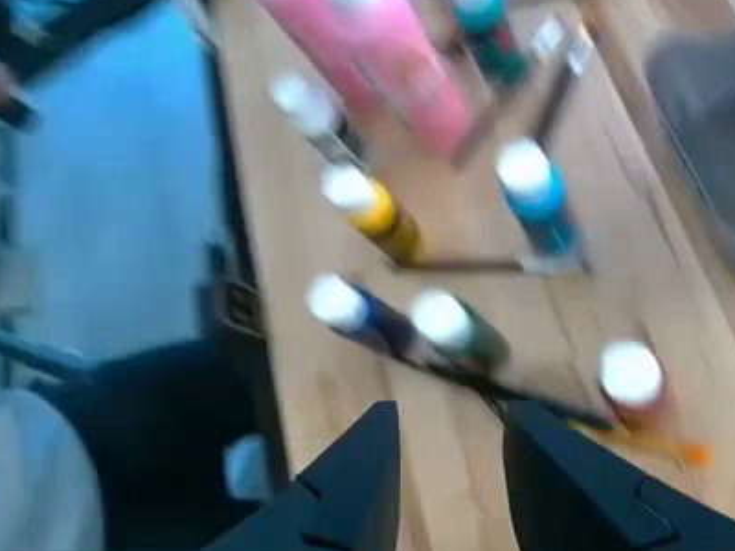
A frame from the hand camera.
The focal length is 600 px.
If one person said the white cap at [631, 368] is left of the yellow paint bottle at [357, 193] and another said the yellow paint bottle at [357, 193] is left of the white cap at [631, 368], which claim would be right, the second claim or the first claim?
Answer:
The second claim.
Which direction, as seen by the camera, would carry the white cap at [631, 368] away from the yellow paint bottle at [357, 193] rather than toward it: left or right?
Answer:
Right.
